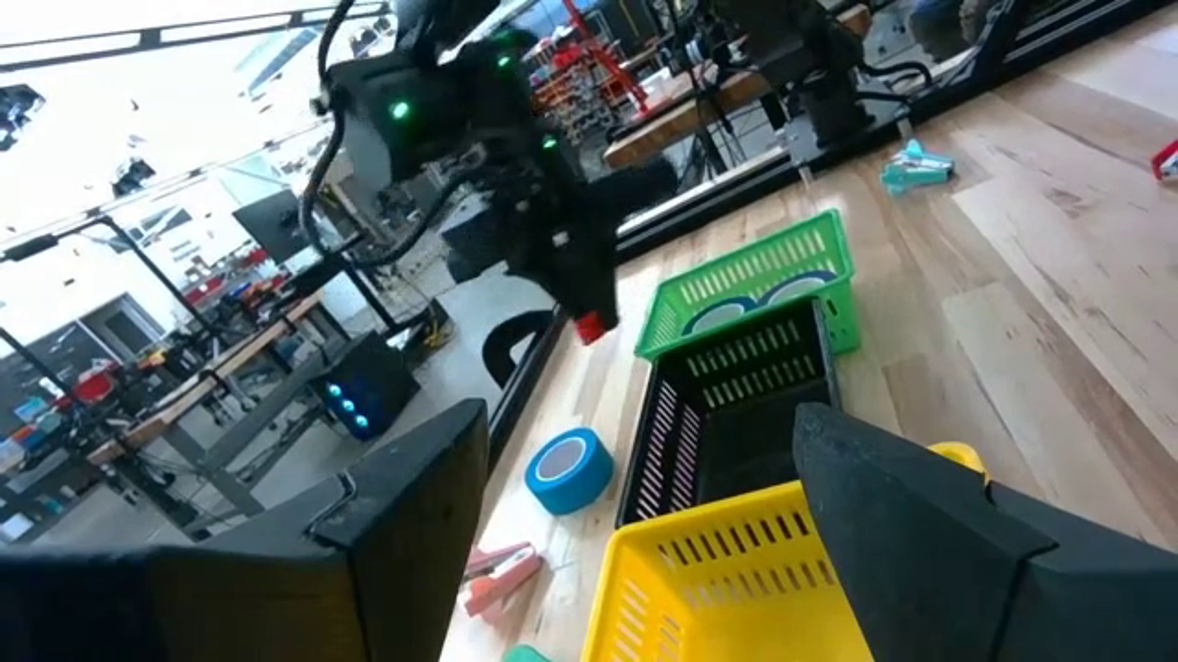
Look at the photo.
**For my lab report, what is the width of the blue tape roll at (x=571, y=467)? Say it as you would aloud.**
Fifty-seven millimetres

**Distance of the blue tape roll at (x=571, y=467) relative to the yellow basket at (x=718, y=589)? Say it as you would aloud.**
One hundred fifty-eight millimetres

**Which has the larger distance to the camera, the blue tape roll at (x=571, y=467) or the yellow basket at (x=718, y=589)?**
The blue tape roll

